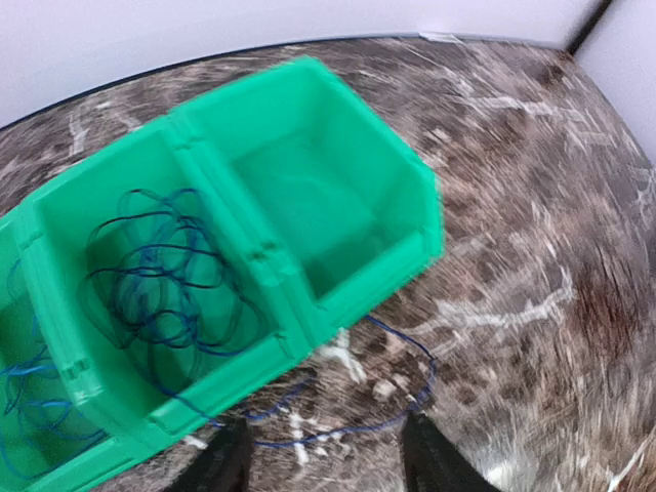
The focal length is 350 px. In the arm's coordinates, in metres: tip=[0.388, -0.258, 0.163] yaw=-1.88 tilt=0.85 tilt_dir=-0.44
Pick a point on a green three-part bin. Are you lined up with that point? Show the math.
Green three-part bin: pixel (322, 204)
Spot straight below the gripper: (295, 413)
Gap right in the image ≈ 0.020 m
Gap up in the image ≈ 0.162 m
Image right, in the arm's axes = (cos(yaw), sin(yaw)) = (cos(-1.88), sin(-1.88)) = (-0.304, -0.953)
Image up, in the arm's axes = (-sin(yaw), cos(yaw)) = (0.953, -0.304)
Move = gap right × image right + gap up × image up = 0.020 × (-0.304, -0.953) + 0.162 × (0.953, -0.304) = (0.148, -0.068) m
Target = tip + move = (0.388, -0.258) + (0.148, -0.068) = (0.536, -0.326) m
Length of the move = √(0.148² + (-0.068)²) = 0.163 m
Lined up (within 0.02 m)? 0.163 ≥ 0.02, so no
